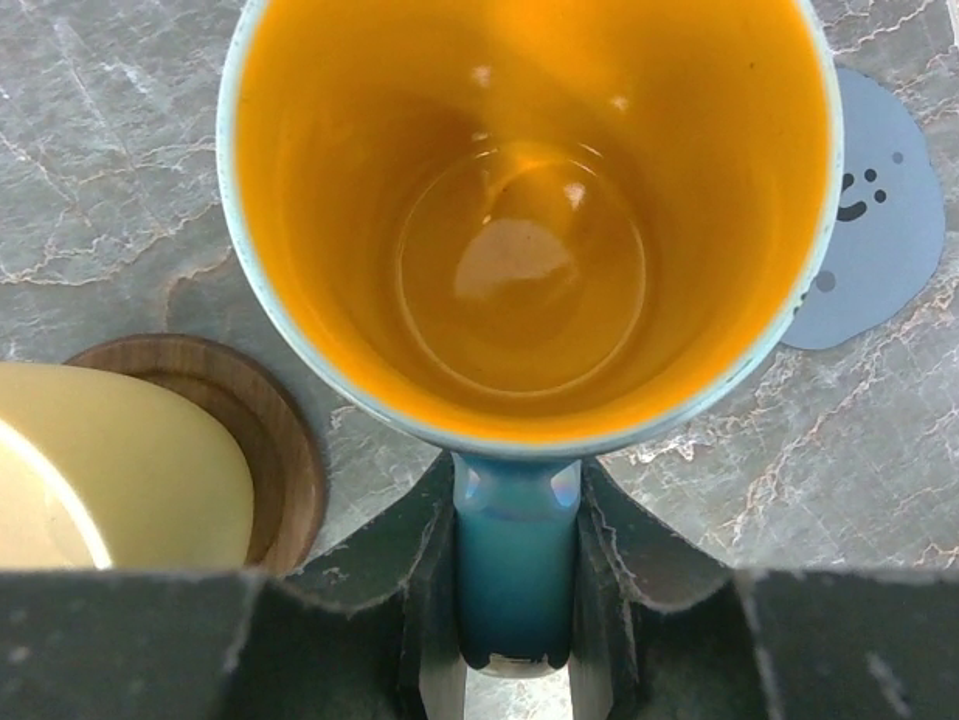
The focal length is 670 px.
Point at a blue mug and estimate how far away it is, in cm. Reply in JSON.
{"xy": [529, 177], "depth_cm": 13.8}
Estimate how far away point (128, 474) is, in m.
0.111
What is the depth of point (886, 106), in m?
0.217
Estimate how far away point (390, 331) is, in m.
0.127
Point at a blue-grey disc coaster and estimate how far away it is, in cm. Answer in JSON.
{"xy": [886, 244], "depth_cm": 22.0}
